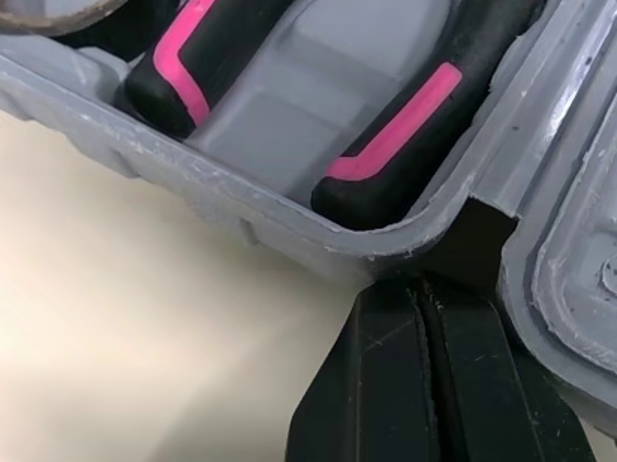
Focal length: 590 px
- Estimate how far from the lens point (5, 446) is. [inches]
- Roughly 3.7 inches.
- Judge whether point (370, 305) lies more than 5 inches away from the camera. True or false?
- false
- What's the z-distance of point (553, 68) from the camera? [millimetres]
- Approximately 90 millimetres.
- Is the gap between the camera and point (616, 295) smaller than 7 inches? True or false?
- true
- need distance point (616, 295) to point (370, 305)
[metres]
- About 0.038 metres.
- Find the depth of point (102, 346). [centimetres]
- Estimated at 10.1 centimetres.
